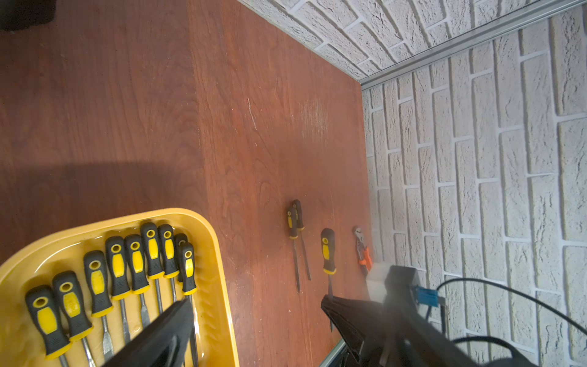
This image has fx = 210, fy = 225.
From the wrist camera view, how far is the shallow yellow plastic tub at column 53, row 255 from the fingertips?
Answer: Approximately 241 millimeters.
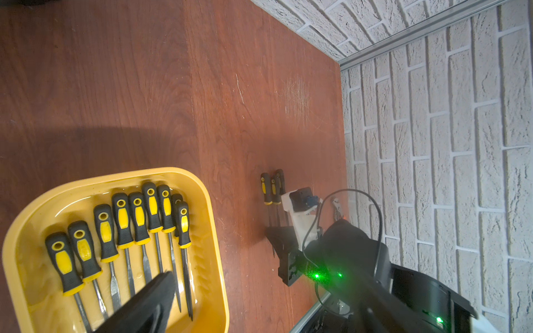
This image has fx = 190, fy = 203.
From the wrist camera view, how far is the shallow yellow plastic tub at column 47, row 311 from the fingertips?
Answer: Approximately 223 millimeters.
